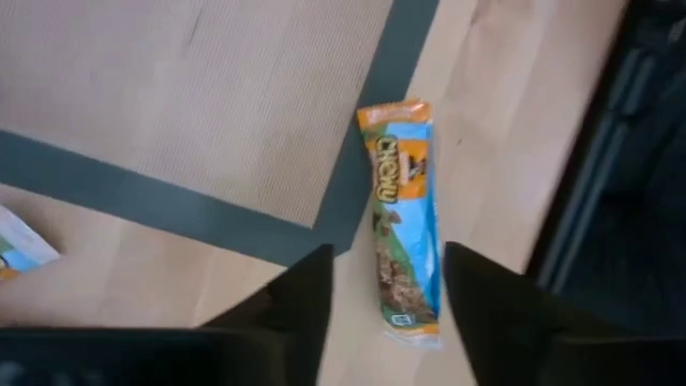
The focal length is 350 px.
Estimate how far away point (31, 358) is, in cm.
3.6
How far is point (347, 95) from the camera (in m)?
0.174
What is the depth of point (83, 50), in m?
0.150
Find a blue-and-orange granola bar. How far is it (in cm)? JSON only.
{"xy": [405, 232], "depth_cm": 16.0}
